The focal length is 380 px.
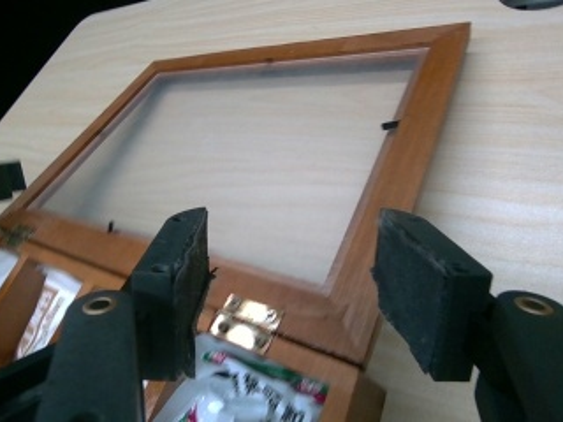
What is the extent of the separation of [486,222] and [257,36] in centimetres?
23.9

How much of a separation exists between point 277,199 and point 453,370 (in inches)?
6.23

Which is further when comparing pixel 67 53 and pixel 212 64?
pixel 67 53

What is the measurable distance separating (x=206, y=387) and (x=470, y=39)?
0.234 m

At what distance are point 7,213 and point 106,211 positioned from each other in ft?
0.206

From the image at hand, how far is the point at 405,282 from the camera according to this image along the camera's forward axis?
0.273ft

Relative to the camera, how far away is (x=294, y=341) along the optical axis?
4.94 inches

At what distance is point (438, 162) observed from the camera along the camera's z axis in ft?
0.644

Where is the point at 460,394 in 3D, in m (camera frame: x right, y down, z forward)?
(0.065, 0.068, 0.144)

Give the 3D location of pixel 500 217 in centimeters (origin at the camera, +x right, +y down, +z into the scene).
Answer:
(9.5, 0.3, 17.2)

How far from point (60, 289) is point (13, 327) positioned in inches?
1.32

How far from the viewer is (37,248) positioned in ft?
0.675

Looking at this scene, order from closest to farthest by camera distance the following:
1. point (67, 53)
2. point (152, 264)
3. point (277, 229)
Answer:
point (152, 264), point (277, 229), point (67, 53)

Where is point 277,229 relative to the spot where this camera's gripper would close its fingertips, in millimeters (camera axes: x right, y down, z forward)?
(-5, 4, 100)

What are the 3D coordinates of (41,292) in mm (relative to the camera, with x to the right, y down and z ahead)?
(-137, 47, 210)

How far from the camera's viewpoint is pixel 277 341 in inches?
4.99

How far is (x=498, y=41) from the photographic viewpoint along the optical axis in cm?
22.0

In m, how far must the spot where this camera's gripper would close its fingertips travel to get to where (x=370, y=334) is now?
0.041

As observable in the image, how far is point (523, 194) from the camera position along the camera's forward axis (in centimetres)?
17.3

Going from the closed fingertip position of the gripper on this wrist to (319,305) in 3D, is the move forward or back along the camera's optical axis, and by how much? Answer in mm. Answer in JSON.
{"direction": "forward", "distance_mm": 19}

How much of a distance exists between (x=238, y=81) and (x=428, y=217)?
18.5cm

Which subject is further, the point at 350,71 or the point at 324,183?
the point at 350,71

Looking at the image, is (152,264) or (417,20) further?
(417,20)

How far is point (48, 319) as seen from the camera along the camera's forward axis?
0.644 feet

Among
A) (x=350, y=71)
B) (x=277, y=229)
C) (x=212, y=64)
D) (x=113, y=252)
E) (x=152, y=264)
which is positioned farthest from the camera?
(x=212, y=64)

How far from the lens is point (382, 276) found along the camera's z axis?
0.312ft

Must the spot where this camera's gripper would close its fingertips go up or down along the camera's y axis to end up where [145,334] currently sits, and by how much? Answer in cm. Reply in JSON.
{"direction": "down", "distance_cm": 1.7}
